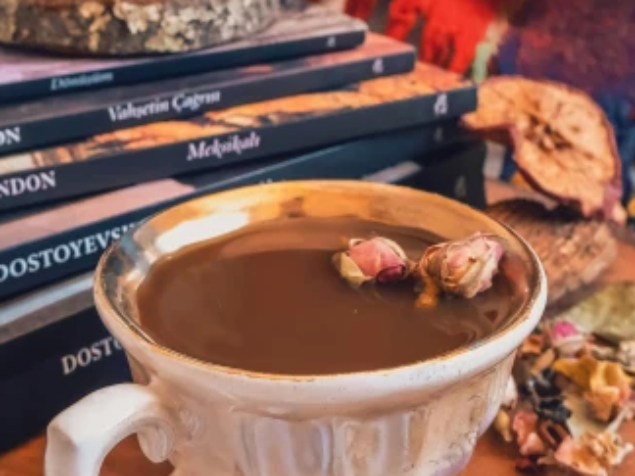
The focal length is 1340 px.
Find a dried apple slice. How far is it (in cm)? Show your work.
Location: (553, 140)
Edge pixels: (485, 81), (620, 198)
Span in pixels = sqrt((620 - 485)^2 + (198 - 81)^2) = 179 px
Real span: about 5.7 cm
Depth = focal length * real span / span in pixels = 1340 * 5.7 / 179 = 42.7 cm
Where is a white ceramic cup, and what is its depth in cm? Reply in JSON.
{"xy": [285, 429], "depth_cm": 25.9}
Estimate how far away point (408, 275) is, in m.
0.292
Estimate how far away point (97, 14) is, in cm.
37.9
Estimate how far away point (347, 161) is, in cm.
39.9
